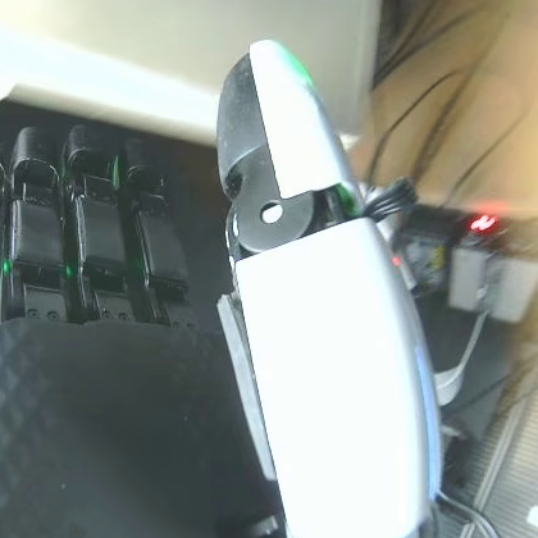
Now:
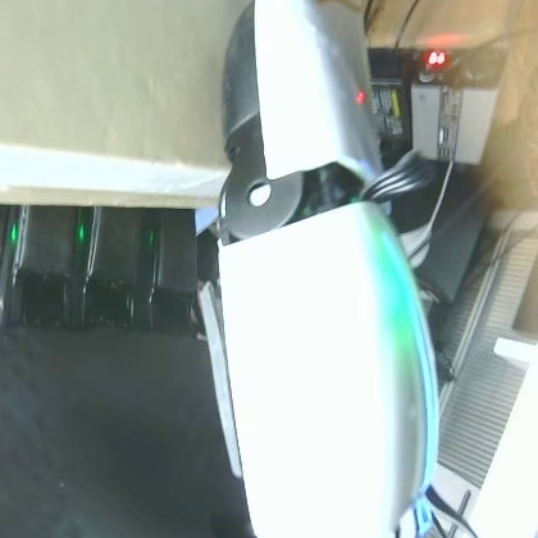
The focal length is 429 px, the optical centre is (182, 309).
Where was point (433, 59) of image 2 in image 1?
[478, 224]
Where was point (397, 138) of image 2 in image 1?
[435, 286]
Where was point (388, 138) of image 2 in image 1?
[426, 284]
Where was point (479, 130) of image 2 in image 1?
[521, 295]
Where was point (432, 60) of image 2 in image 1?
[477, 224]
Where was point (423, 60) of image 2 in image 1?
[468, 223]
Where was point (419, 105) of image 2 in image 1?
[460, 264]
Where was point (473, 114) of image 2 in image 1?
[516, 281]
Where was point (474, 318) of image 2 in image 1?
[500, 453]
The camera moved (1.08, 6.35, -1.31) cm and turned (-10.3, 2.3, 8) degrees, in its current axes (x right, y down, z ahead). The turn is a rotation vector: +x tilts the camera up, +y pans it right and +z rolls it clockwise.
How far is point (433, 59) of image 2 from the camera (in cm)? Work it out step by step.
In image 1: (478, 224)
Lens distortion: too large to triangulate
Estimated depth ≈ 49.8 cm
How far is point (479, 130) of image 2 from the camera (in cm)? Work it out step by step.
In image 1: (521, 295)
Lens distortion: too large to triangulate
Estimated depth ≈ 54.3 cm
